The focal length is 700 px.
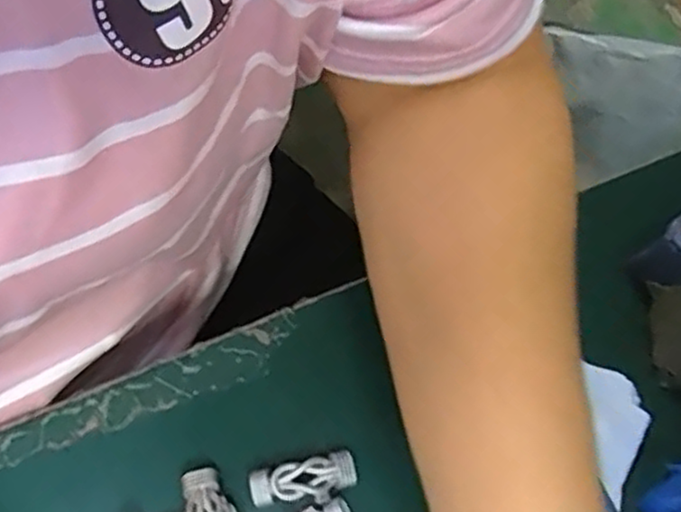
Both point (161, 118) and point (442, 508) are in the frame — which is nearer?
point (161, 118)

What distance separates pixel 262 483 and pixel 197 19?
0.20 meters

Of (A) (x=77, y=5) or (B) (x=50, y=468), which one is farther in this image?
(B) (x=50, y=468)

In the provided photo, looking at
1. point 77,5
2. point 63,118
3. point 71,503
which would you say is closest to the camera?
point 77,5

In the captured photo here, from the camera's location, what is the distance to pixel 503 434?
218 millimetres

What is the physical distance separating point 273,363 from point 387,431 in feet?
0.20

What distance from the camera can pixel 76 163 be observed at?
7.81 inches

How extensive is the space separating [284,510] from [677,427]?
0.19 meters

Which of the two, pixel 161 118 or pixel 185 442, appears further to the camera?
pixel 185 442

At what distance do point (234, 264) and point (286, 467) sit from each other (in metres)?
0.18

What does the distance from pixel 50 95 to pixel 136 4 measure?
0.119 feet

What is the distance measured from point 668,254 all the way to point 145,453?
25.4 centimetres

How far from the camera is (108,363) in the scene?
1.298ft

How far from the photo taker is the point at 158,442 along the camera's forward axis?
1.041 ft

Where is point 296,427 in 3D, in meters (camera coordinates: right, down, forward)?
(-0.020, 0.078, 0.323)

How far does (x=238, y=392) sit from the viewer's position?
12.90 inches

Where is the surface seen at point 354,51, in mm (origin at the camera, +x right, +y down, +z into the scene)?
(4, -69, 235)

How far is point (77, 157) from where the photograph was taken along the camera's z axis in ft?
0.65

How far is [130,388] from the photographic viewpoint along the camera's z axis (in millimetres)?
322

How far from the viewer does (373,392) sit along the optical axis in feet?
1.08

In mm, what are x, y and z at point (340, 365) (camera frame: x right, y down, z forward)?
(0, 52, 335)

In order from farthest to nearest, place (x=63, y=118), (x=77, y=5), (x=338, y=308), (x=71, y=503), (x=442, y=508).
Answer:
(x=338, y=308), (x=71, y=503), (x=442, y=508), (x=63, y=118), (x=77, y=5)

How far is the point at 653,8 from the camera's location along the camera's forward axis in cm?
153.6
